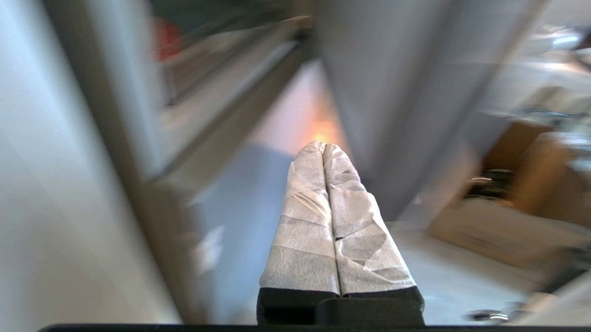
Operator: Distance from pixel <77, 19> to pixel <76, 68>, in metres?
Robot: A string stretched from pixel <76, 68> to pixel <77, 19> would measure 0.041 metres.
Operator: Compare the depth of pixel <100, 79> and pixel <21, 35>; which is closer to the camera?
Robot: Out of pixel <100, 79> and pixel <21, 35>, closest to the camera is pixel <21, 35>.
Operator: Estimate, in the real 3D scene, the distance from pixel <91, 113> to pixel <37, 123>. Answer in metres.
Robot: distance from pixel <91, 113> to pixel <37, 123> is roughly 0.043 metres
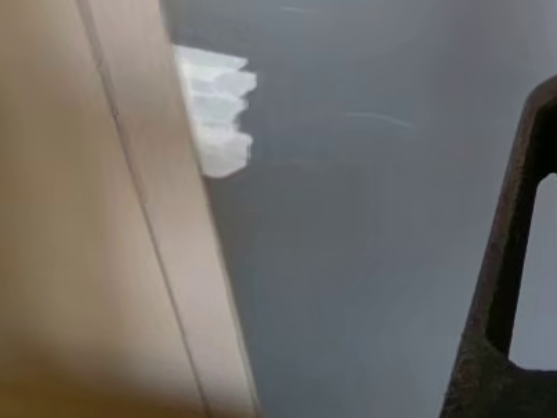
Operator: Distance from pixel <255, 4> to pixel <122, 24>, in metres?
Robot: A string stretched from pixel <122, 24> to pixel <255, 4> would measure 0.171 metres.
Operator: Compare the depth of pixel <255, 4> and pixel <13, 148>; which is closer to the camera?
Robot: Out of pixel <255, 4> and pixel <13, 148>, closest to the camera is pixel <255, 4>.
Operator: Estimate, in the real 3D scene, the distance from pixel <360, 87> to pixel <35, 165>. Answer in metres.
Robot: distance from pixel <360, 87> to pixel <35, 165> is roughly 0.335 metres
